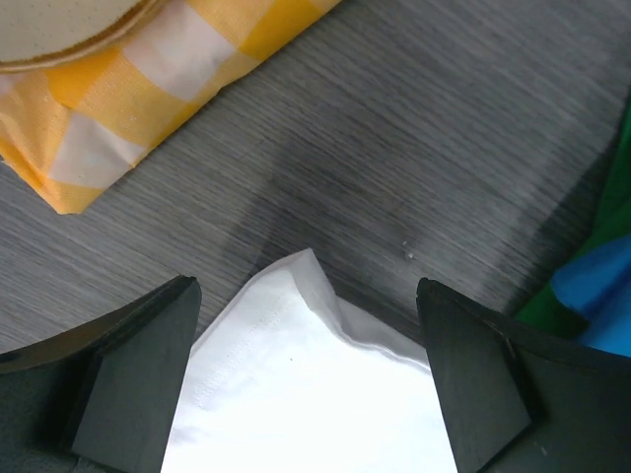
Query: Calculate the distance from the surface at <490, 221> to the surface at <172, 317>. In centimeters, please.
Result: Roughly 12.9 centimeters in a straight line.
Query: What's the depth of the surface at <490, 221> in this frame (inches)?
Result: Looks like 6.4 inches.
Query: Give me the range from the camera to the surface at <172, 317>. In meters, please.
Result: It's about 0.118 meters away.
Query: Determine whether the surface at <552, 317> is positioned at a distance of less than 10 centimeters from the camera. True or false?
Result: False
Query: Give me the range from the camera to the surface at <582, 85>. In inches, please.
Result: Close to 5.6 inches.
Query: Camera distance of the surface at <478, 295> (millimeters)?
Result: It's 174 millimeters away.
